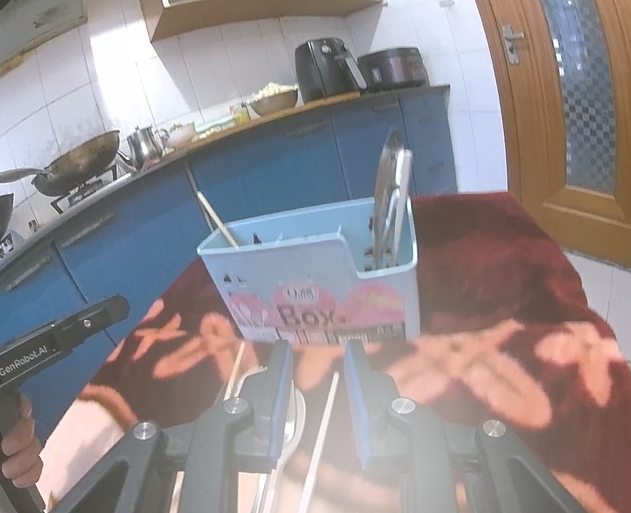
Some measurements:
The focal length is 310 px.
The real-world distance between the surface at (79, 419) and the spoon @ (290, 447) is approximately 11 inches.
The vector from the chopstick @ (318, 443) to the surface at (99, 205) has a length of 26 inches.
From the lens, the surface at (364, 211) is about 11 inches away.
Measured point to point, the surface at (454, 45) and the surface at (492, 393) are 59 inches apart.
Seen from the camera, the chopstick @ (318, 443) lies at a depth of 7 inches.
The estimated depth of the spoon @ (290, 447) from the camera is 7 inches.
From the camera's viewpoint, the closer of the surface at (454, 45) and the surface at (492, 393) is the surface at (492, 393).
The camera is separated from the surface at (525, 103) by 38 inches.
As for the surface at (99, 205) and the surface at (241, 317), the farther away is the surface at (99, 205).
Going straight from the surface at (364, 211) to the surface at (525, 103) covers 50 inches.
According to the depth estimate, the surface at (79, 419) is 9 inches from the camera.
